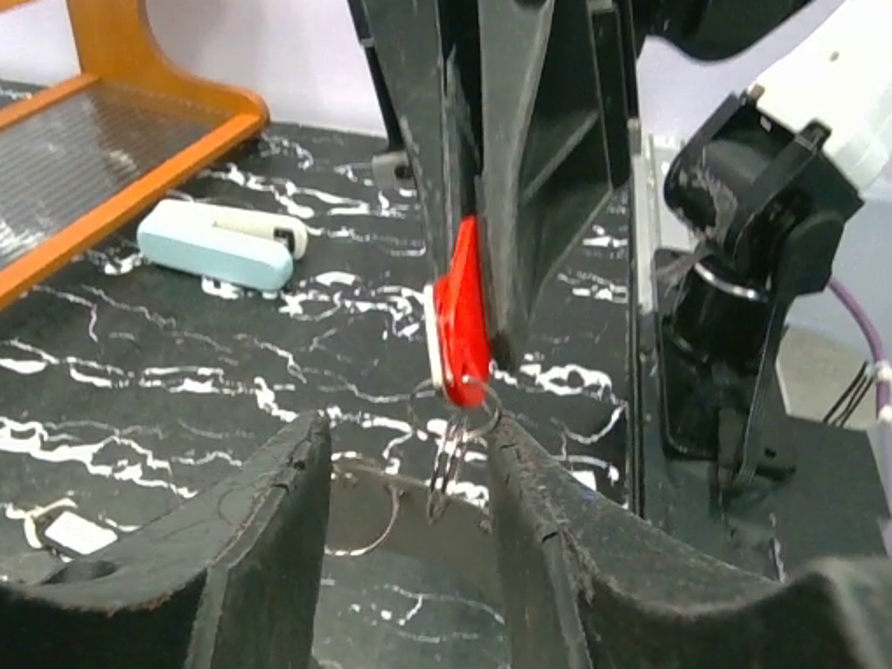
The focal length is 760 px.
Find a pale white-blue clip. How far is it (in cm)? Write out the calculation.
Location: (216, 244)
Endpoints: (215, 279), (226, 206)
Size in the image = √((226 - 215)² + (279 - 206)²) = 74 px
Real size ≈ 5.1 cm
Distance = focal length × real size / size in the image = 760 × 5.1 / 74 = 52.4 cm
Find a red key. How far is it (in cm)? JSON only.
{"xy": [463, 310], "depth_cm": 15.1}
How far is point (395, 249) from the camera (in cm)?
54.0
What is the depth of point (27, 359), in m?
0.429
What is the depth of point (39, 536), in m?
0.340
